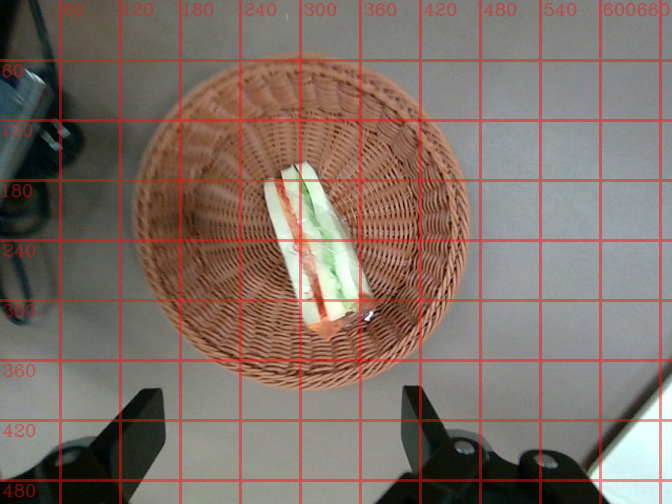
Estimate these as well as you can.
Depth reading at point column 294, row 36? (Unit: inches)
14.4
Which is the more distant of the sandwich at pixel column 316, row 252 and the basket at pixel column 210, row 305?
basket
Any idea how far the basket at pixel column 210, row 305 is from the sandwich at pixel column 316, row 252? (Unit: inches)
6.0
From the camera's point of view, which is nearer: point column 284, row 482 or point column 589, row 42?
point column 589, row 42
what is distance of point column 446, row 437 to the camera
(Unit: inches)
4.5
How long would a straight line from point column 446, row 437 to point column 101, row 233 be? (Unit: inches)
16.5
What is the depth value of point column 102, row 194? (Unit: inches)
16.1
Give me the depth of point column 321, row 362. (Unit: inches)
15.5
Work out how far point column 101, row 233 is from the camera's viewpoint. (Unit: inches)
16.5
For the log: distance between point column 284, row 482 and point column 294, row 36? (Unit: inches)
18.7
